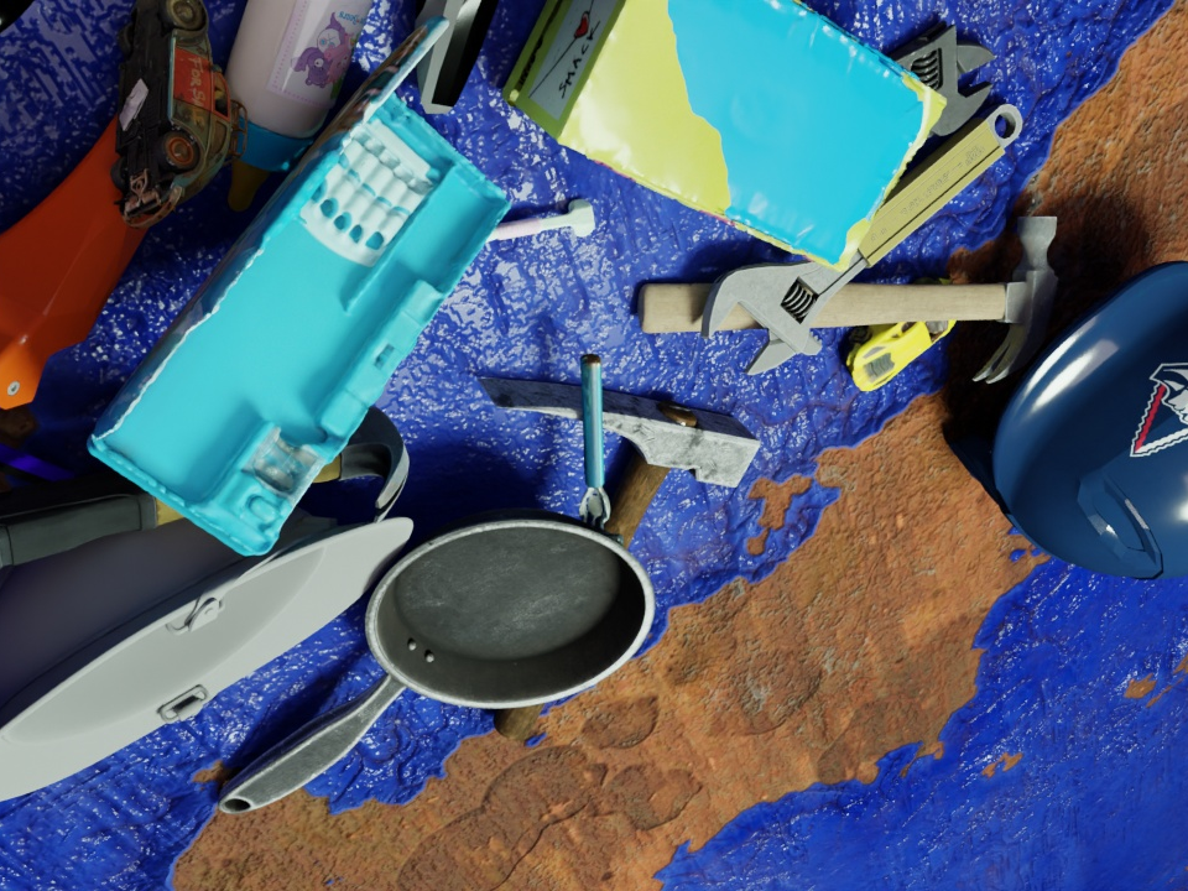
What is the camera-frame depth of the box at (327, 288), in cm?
50.9
